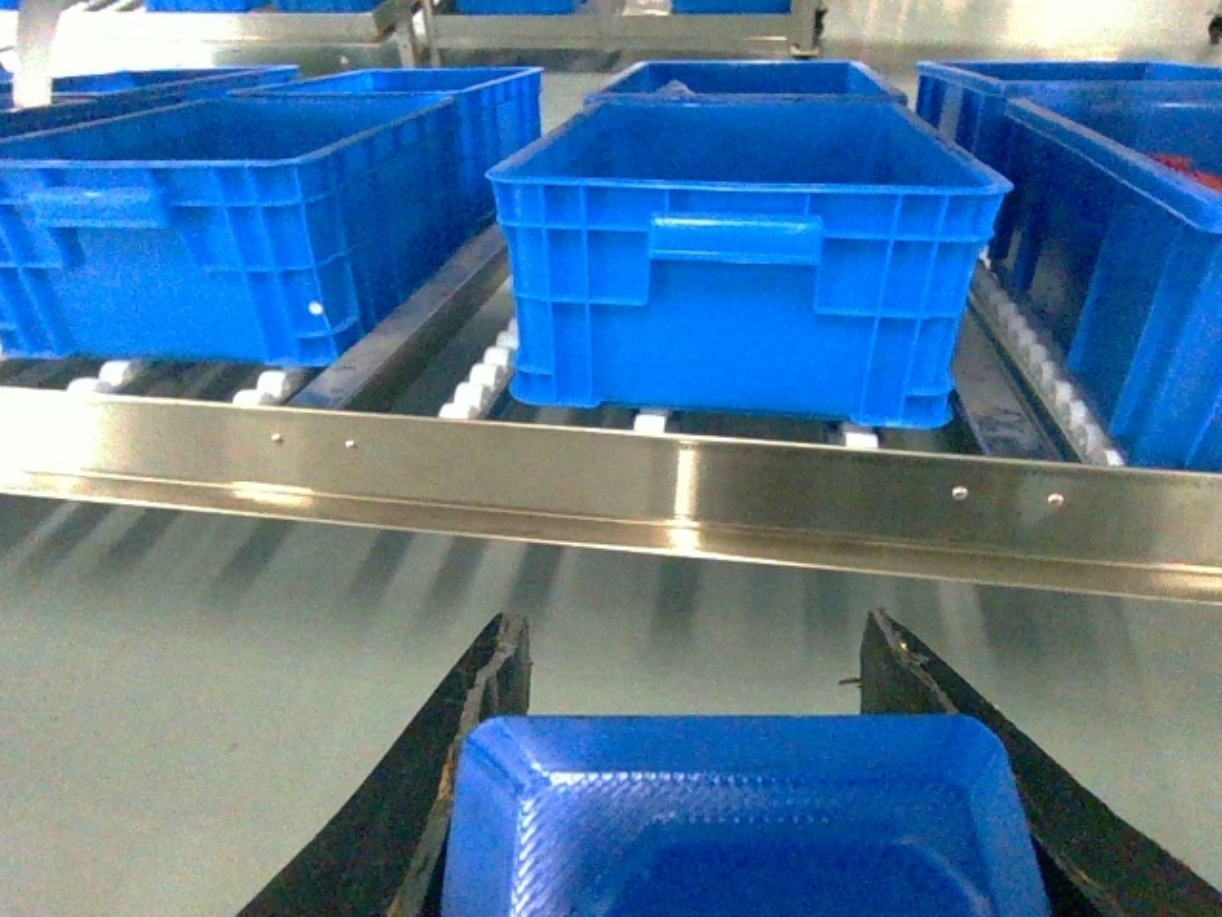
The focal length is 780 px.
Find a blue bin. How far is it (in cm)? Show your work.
Location: (718, 256)
Endpoints: (508, 240), (971, 269)
Size in the image = sqrt((971 - 508)^2 + (269 - 240)^2) = 464 px
Actual size: about 29.1 cm
Depth = focal length * actual size / size in the image = 780 * 29.1 / 464 = 48.9 cm
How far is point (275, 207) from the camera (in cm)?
55.9
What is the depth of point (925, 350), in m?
0.51
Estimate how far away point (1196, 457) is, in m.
0.48
